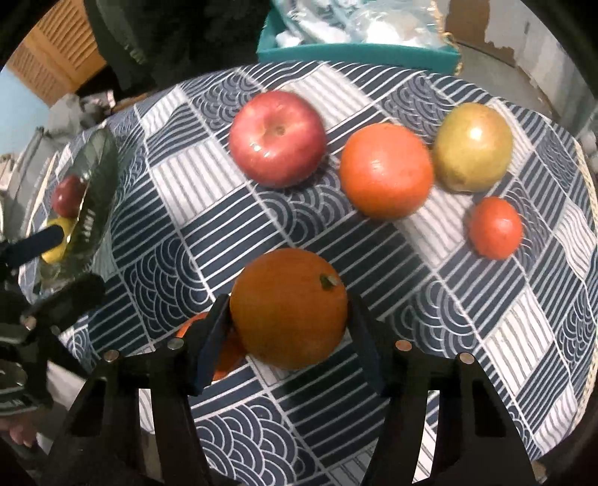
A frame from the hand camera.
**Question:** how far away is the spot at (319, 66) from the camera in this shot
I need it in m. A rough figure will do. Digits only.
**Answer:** 0.19

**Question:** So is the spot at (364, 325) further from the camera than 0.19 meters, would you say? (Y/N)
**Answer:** N.

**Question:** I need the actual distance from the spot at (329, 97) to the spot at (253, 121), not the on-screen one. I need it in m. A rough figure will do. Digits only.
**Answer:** 0.11

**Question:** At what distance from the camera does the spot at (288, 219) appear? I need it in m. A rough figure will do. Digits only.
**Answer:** 0.18

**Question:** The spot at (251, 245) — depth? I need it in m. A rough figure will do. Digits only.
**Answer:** 0.18

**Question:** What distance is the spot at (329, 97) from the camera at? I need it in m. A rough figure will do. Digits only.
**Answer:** 0.19

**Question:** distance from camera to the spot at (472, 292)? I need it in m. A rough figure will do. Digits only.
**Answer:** 0.13

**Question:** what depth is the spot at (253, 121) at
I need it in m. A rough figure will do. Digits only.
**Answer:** 0.14

